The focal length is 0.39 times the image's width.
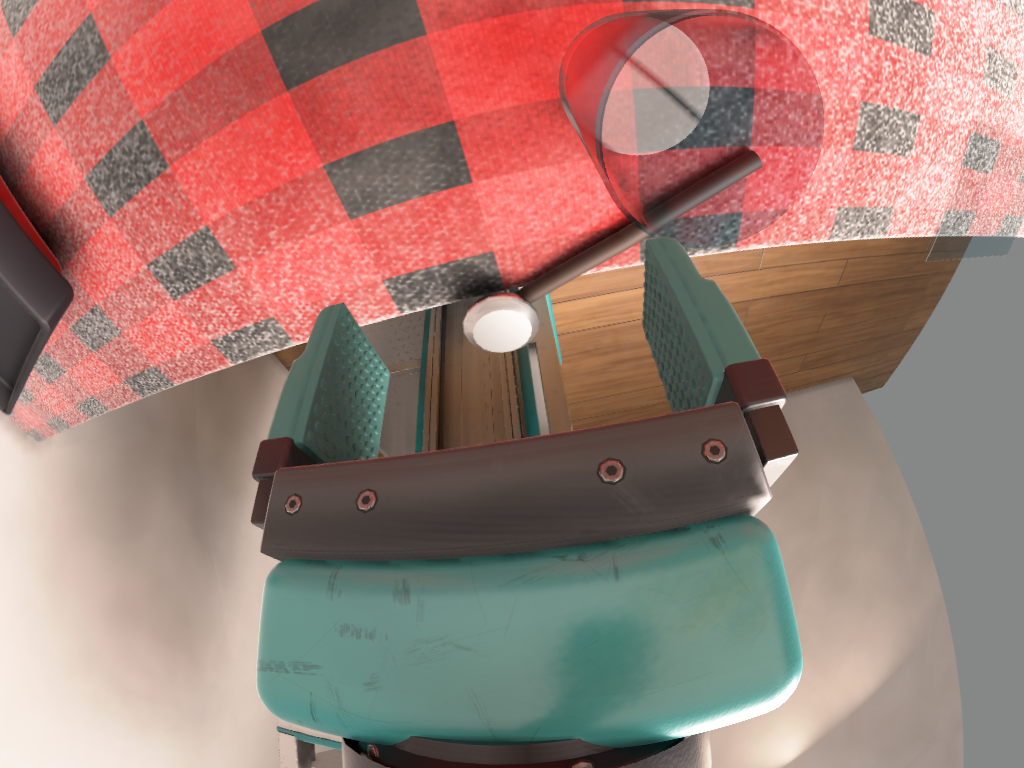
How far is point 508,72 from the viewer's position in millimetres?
152

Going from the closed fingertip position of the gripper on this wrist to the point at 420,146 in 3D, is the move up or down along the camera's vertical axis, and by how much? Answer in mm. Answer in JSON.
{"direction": "up", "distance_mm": 99}

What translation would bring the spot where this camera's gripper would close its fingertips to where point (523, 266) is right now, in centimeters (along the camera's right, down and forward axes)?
(1.1, -5.1, 11.9)

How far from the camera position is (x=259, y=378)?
1.172 metres

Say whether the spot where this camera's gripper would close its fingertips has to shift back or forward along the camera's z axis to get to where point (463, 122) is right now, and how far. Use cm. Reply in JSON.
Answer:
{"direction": "forward", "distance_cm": 4.2}

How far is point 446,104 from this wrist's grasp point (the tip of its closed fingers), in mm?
121

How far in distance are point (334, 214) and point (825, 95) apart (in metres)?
0.306

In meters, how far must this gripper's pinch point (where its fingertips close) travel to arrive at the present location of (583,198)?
0.125

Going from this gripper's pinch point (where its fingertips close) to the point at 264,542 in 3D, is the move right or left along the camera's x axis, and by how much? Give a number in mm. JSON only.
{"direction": "left", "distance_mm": 46}

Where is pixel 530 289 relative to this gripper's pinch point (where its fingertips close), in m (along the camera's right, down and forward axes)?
(0.016, -0.037, 0.123)

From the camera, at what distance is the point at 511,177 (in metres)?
0.199

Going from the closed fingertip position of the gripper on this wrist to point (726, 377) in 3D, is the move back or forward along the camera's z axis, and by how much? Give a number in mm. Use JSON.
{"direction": "back", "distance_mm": 54}

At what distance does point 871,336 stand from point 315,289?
230.6 centimetres

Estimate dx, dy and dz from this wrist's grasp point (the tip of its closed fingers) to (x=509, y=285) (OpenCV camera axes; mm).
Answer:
(2, -41, 131)

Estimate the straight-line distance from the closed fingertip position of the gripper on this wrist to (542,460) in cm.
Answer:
7.3

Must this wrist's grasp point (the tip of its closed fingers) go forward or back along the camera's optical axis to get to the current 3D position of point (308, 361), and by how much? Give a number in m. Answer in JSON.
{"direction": "back", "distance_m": 0.024}

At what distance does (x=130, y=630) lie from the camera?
1.530ft

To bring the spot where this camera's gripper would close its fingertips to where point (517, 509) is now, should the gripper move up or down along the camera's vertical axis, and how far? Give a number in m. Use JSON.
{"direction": "down", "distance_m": 0.043}

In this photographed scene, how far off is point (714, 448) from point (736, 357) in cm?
2.8

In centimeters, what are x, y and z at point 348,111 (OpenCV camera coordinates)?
(-8.1, -13.5, 15.7)
